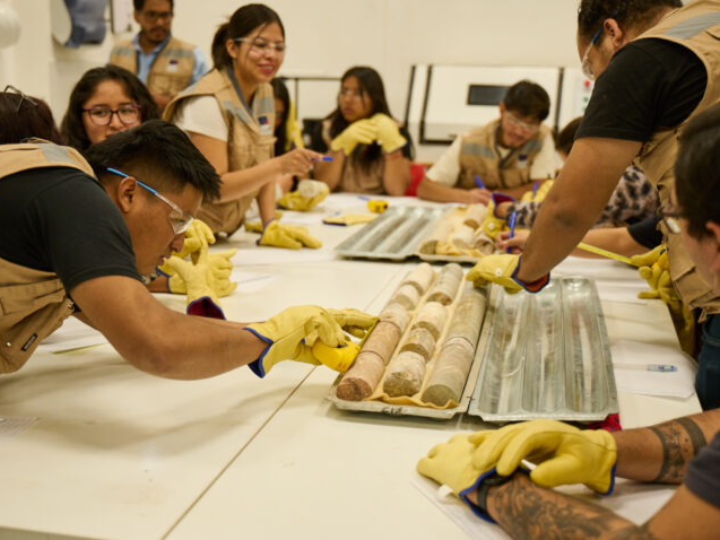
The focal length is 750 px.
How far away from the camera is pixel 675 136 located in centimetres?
167

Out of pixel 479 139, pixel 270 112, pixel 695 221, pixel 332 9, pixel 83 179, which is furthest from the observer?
pixel 332 9

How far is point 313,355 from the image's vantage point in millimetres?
1764

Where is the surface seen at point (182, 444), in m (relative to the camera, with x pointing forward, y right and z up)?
(1.45, -0.34, -0.34)

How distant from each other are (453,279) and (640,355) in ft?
2.17

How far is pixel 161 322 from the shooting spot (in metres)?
1.37

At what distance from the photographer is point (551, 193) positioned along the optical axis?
1.78 meters

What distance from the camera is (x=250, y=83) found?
3173mm

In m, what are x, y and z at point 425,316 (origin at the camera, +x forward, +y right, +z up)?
(2.01, 0.17, -0.13)

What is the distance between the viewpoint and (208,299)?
196cm

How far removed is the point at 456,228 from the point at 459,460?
6.79 ft

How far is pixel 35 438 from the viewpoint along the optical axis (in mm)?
1468

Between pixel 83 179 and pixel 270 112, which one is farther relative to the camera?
pixel 270 112

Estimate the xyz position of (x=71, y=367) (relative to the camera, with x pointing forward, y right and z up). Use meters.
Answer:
(1.85, -0.71, -0.24)

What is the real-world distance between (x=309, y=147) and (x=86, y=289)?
392 cm

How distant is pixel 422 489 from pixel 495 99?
4.36 metres

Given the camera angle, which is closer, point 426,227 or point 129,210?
point 129,210

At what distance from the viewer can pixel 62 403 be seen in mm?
1636

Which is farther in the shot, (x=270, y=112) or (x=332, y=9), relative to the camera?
(x=332, y=9)

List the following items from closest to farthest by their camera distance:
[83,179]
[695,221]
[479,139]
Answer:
1. [695,221]
2. [83,179]
3. [479,139]

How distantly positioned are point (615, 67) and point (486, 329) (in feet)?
2.48

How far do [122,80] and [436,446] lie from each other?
1.89 metres

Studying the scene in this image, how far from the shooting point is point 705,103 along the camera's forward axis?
1.61 meters
